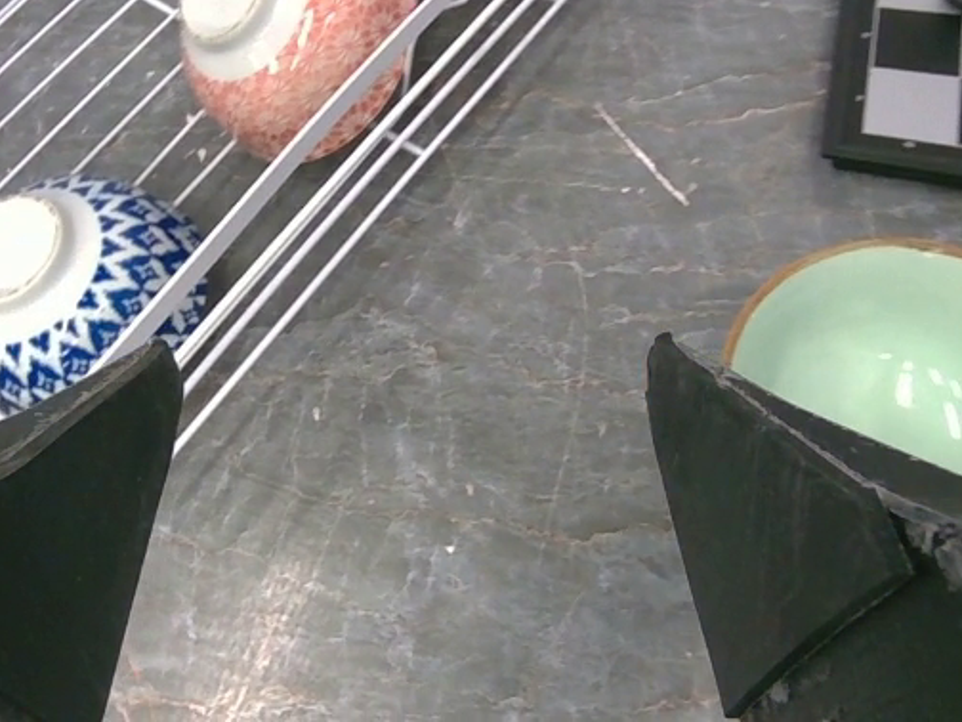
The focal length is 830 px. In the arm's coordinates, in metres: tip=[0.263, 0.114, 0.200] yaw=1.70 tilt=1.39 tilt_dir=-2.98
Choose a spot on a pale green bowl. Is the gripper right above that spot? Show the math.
Pale green bowl: at (941, 377)
Where the gripper would land: (499, 547)
Offset right in the picture ≈ 0.157 m
Offset up in the picture ≈ 0.044 m
Picture right, in the arm's axes = (cos(yaw), sin(yaw)) = (cos(1.70), sin(1.70)) = (-0.129, 0.992)
Picture up, in the arm's axes = (-sin(yaw), cos(yaw)) = (-0.992, -0.129)
Move = offset right * picture right + offset up * picture up = 0.157 * (-0.129, 0.992) + 0.044 * (-0.992, -0.129) = (-0.064, 0.150) m
Target = tip + move = (0.263, 0.114) + (-0.064, 0.150) = (0.199, 0.264) m
Length of the move = sqrt((-0.064)^2 + 0.150^2) = 0.163 m
Lined up (within 0.02 m)? 0.163 >= 0.02, so no
